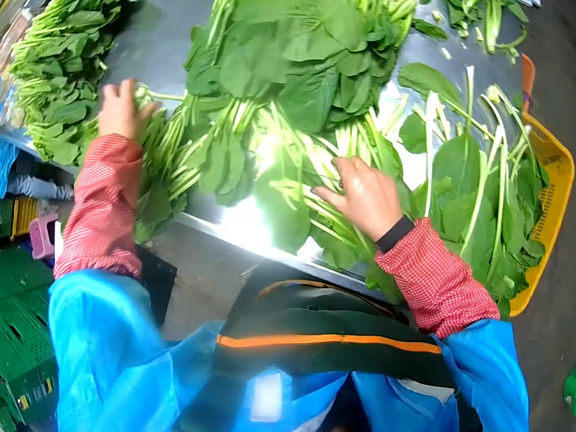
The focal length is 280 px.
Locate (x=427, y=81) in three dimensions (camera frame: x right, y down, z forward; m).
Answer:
(0.282, -0.269, 0.452)

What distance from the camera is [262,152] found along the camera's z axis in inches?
20.36

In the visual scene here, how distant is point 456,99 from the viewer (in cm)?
45.2

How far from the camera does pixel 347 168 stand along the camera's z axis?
364 mm

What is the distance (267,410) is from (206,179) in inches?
15.95

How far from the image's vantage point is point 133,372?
0.163 m

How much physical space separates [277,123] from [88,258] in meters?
0.387

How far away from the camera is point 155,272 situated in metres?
1.401

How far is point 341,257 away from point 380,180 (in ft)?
0.637

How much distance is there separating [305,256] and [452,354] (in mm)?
335

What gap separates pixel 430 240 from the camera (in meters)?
0.310

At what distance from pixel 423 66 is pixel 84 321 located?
67.7cm

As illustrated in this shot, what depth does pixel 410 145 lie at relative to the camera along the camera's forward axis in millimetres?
471

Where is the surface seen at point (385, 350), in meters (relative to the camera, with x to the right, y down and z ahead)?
(0.096, 0.129, 0.232)

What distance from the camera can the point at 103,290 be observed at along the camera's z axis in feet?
0.766

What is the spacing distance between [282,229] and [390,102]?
0.358 metres

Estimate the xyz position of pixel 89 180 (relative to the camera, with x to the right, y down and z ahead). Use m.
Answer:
(-0.284, -0.055, 0.317)

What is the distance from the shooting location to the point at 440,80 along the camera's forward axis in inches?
17.80
